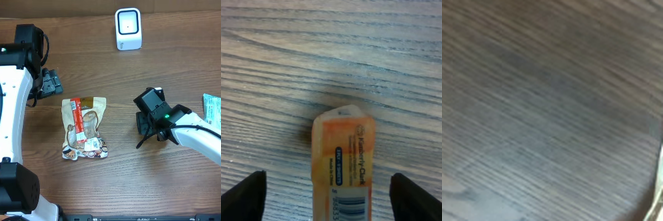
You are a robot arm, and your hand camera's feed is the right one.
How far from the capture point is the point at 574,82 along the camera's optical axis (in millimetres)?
280

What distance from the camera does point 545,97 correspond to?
0.937ft

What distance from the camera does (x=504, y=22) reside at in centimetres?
27.7

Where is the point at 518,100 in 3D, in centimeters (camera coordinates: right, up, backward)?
(-2.0, 0.6, -29.0)

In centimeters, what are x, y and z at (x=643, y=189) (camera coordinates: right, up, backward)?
(5.2, -4.5, -29.1)

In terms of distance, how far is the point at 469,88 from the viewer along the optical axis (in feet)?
0.963

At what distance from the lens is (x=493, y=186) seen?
30.9cm

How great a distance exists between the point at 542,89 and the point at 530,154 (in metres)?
0.041

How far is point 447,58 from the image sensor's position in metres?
0.291

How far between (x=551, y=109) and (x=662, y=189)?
76mm

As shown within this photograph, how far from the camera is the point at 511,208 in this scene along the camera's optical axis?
0.311 m

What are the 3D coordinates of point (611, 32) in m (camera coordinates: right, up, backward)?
(0.032, 0.042, -0.268)

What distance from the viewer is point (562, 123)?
0.289 metres

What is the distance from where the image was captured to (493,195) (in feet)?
1.021
